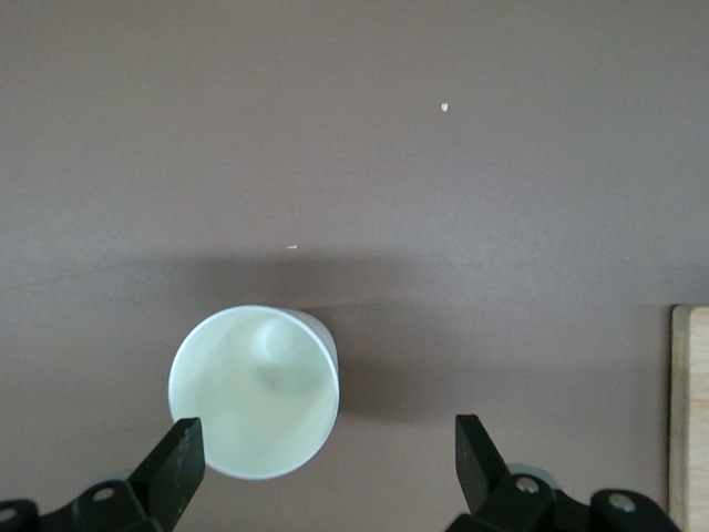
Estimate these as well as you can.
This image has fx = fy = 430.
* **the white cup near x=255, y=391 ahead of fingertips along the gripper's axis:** 0.083 m
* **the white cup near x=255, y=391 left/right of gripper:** left
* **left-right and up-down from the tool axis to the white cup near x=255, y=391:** 0.047 m left and 0.022 m down
